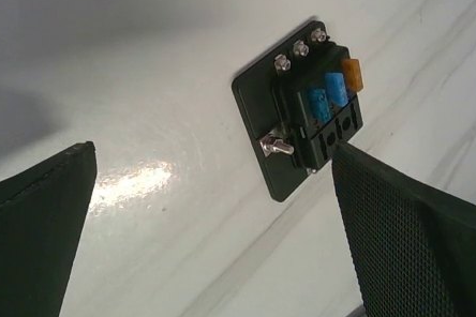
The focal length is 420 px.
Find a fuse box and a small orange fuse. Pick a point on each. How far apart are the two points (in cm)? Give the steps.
Fuse box: at (297, 94), depth ≈ 21.3 cm
Small orange fuse: at (350, 65), depth ≈ 22.4 cm
Gap across the image ≈ 3.4 cm
Depth gap = 22.4 − 21.3 = 1.1 cm
Straight-line distance = √(gap across the image² + depth gap²) = √(3.4² + 1.1²) = 3.6 cm
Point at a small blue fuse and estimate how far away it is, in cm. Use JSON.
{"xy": [336, 87], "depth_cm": 21.8}
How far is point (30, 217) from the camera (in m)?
0.100
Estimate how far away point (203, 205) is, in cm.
21.5
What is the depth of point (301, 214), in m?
0.271
